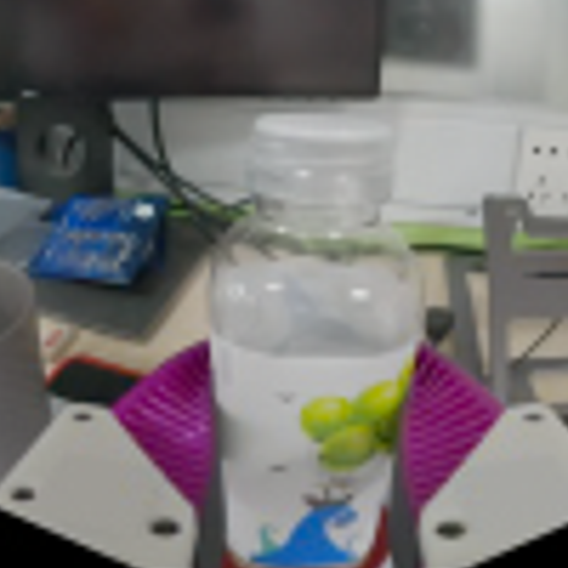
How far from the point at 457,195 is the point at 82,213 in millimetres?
340

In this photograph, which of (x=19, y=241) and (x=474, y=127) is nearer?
(x=19, y=241)

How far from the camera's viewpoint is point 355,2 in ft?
1.063

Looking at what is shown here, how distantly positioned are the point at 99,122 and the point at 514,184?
0.386 m

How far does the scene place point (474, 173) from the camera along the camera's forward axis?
1.384 feet

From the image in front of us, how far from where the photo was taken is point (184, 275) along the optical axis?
41.5 centimetres

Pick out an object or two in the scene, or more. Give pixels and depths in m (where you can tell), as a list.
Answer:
- blue box [99, 247]: 0.376 m
- tabletop [76, 349]: 0.329 m
- clear plastic bottle [315, 349]
- white cap [320, 150]: 0.101 m

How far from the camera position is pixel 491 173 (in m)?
0.418

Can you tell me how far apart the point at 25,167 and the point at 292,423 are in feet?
1.404

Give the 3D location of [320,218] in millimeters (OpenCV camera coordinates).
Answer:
(8, -14, 107)

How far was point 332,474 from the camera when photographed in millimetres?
123

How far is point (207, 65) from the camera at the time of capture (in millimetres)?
343

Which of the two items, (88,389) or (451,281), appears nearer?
(88,389)

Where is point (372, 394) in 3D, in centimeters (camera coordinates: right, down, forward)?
(2.0, 2.6, 11.2)

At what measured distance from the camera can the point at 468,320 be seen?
0.366m

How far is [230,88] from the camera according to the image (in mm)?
355

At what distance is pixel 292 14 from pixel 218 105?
0.135 meters

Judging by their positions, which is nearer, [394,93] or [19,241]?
[19,241]
